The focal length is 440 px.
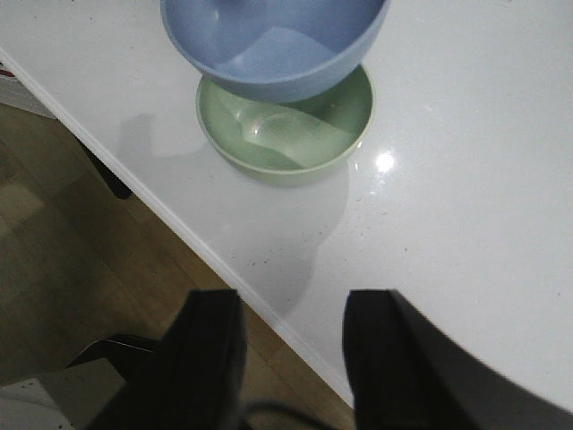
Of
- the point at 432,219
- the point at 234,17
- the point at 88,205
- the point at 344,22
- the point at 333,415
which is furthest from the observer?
the point at 88,205

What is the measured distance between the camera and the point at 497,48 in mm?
435

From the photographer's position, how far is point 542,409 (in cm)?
6.7

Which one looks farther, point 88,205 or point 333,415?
point 88,205

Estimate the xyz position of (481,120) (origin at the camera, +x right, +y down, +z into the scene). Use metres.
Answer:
(0.177, -0.075, 0.397)

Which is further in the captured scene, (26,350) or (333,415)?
(26,350)

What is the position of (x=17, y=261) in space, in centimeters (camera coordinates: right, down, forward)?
(-71.1, 15.1, 118.9)

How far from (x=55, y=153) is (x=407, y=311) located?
4.700ft

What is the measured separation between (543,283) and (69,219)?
3.945 ft

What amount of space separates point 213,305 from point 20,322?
4.061ft

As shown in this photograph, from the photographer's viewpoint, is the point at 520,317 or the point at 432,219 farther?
the point at 432,219

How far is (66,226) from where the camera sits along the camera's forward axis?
122.9cm

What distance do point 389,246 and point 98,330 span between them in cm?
97.8

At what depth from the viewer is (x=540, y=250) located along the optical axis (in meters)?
0.34

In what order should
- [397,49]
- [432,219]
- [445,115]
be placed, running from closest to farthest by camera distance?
[432,219] < [445,115] < [397,49]

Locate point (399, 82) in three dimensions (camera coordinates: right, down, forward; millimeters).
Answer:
(109, -115, 417)

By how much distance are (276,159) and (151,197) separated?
0.11 m

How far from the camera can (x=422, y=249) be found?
0.34 m

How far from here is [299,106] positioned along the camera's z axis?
383 mm

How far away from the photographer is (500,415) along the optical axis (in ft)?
0.22

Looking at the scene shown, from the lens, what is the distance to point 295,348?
314mm

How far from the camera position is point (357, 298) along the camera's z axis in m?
0.10

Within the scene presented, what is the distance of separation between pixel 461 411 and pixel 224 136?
30.8cm
